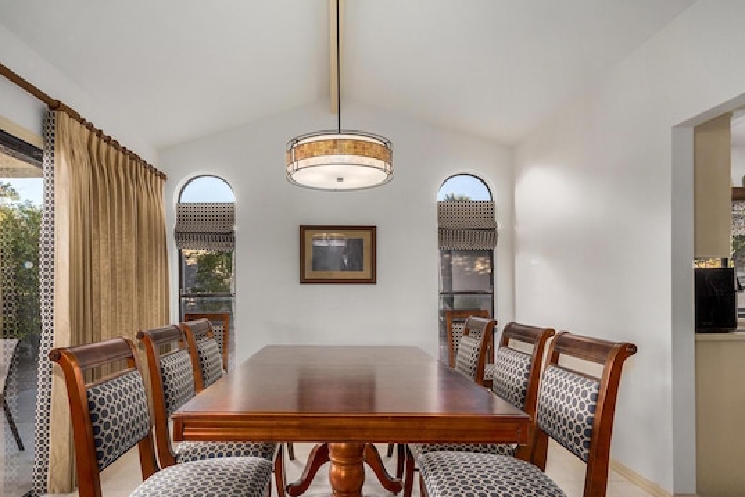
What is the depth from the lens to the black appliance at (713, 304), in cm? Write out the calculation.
Edge pixels: (715, 267), (716, 333)
Actual span across the line of sight ~ 37.7 cm
Span in the image = sqrt((716 - 715)**2 + (333 - 267)**2) = 66 px
Focal length ~ 440 px
Depth = focal length * actual span / span in the image = 440 * 37.7 / 66 = 251.3 cm
